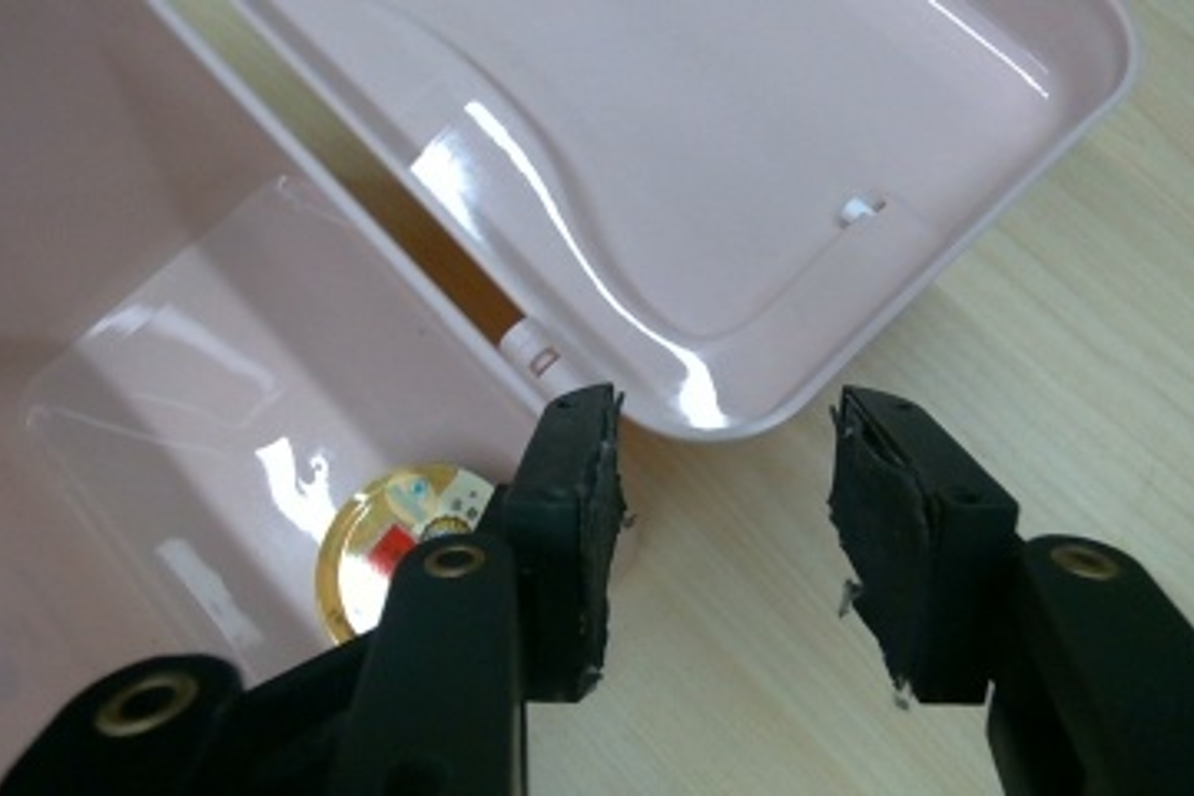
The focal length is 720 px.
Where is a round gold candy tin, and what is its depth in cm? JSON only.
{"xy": [426, 502], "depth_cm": 22.9}
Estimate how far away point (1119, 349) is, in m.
0.255
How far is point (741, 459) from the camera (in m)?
0.254
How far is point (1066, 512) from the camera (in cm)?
24.5
